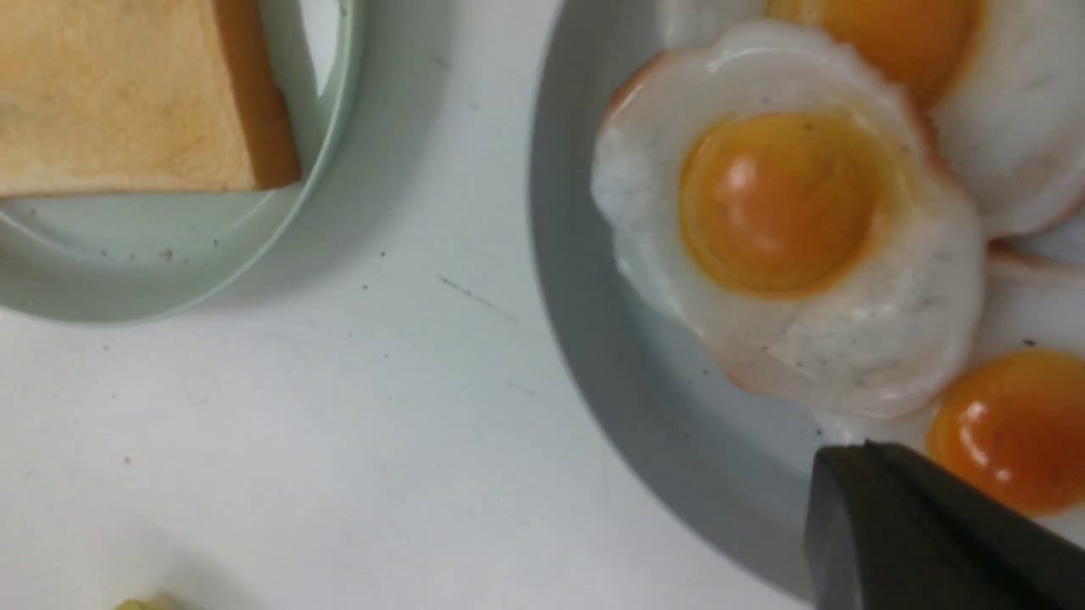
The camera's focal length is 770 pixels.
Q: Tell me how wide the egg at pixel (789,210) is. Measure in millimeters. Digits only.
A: 64
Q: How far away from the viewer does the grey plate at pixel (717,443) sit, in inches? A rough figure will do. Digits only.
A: 7
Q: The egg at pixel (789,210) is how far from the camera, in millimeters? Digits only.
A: 153
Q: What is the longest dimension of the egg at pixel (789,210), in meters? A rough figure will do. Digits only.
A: 0.09
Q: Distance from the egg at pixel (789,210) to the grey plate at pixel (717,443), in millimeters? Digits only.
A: 62
